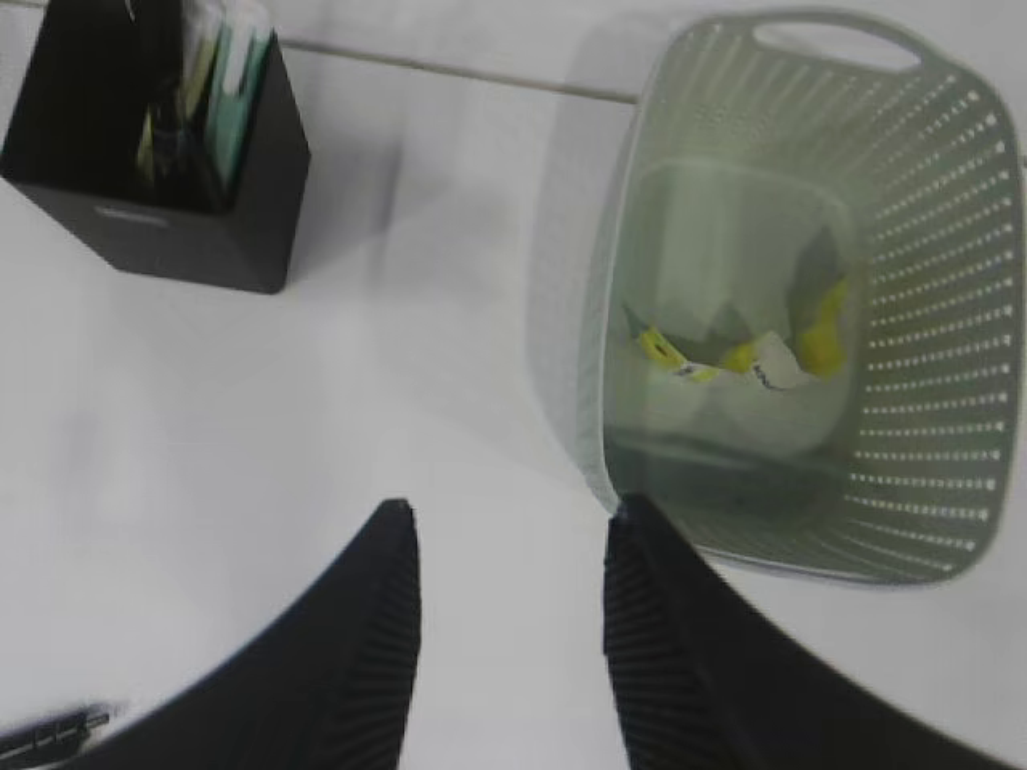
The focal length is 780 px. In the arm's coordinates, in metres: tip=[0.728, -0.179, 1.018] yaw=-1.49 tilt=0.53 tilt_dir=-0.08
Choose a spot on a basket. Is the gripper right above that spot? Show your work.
Basket: pixel (963, 239)
Spot straight below the gripper: (451, 462)
Gap right in the picture ≈ 0.208 m
Gap up in the picture ≈ 0.090 m
Picture right, in the arm's axes = (cos(yaw), sin(yaw)) = (cos(-1.49), sin(-1.49)) = (0.081, -0.997)
Picture up, in the arm's axes = (-sin(yaw), cos(yaw)) = (0.997, 0.081)
Move = gap right · picture right + gap up · picture up = 0.208 · (0.081, -0.997) + 0.090 · (0.997, 0.081) = (0.107, -0.200) m
New position = tip + move = (0.728, -0.179) + (0.107, -0.200) = (0.835, -0.379) m
Distance to move = √(0.107² + (-0.200)²) = 0.227 m
Lined up (within 0.02 m)? 0.227 ≥ 0.02, so no
